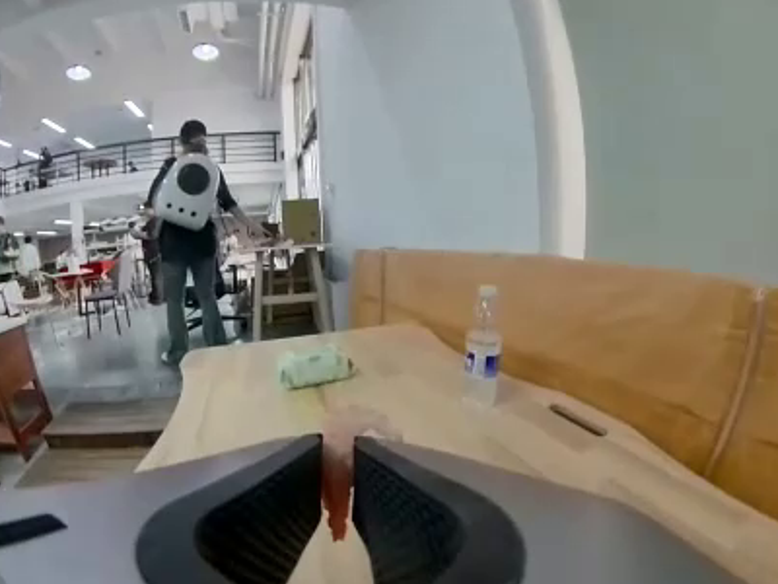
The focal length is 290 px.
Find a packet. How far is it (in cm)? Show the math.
Position in the image: (314, 368)
Edges: (279, 375), (351, 359)
Span in pixels = sqrt((351 - 279)**2 + (375 - 359)**2) = 74 px
True span ~ 16.8 cm
Depth = focal length * true span / span in pixels = 290 * 16.8 / 74 = 65.8 cm
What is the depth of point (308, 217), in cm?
260.5
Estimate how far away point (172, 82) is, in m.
4.859
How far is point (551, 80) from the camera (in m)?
0.552
